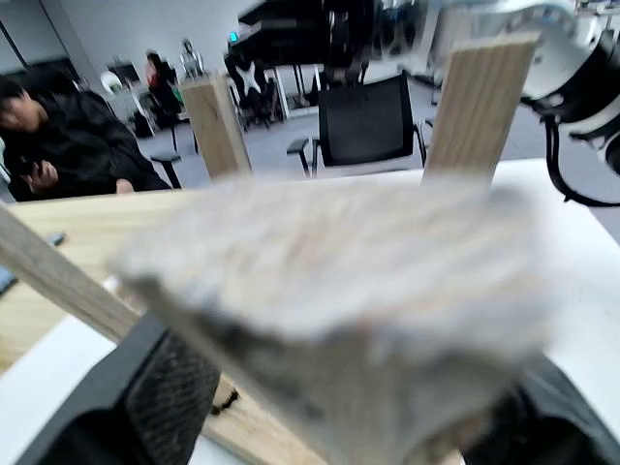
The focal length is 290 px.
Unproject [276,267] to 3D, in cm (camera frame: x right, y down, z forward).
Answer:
(-0.8, 0.2, 5.3)

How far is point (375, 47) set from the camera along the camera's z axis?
0.23m

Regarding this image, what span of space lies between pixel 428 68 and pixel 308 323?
0.872ft

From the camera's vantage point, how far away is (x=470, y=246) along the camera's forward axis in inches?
2.06

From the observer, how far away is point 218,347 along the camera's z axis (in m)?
0.06

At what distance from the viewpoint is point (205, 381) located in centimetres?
7.4

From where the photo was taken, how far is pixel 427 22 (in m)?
0.22

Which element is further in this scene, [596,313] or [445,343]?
[596,313]

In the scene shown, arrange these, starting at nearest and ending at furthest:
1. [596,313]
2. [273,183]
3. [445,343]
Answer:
[445,343] < [273,183] < [596,313]

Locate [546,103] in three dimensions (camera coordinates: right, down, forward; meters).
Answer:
(0.178, -0.121, 0.230)

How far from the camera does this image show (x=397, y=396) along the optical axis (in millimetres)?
49

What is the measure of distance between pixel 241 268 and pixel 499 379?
47mm

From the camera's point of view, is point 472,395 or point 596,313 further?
point 596,313

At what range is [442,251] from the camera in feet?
0.17

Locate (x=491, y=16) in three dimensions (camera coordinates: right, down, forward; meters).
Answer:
(0.117, -0.164, 0.199)

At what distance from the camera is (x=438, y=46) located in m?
0.22

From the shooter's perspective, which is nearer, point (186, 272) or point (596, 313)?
point (186, 272)

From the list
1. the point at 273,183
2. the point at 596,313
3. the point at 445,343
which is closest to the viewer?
the point at 445,343

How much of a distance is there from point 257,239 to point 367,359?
0.03m

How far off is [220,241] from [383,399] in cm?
4.2

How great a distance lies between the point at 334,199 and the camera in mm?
63

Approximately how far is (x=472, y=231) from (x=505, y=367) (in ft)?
0.08

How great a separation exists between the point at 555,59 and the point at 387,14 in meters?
0.12
